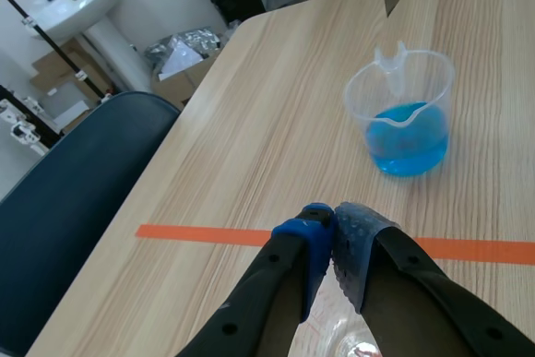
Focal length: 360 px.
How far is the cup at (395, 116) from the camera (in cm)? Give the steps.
Actual size ≈ 12.6 cm
Edges: (391, 174), (402, 42)
Size in the image = √((402 − 391)² + (174 − 42)²) = 132 px
Depth = focal length × actual size / size in the image = 360 × 12.6 / 132 = 34.4 cm
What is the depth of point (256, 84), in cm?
58.2
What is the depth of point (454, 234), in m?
0.305
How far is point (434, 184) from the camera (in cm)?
34.1
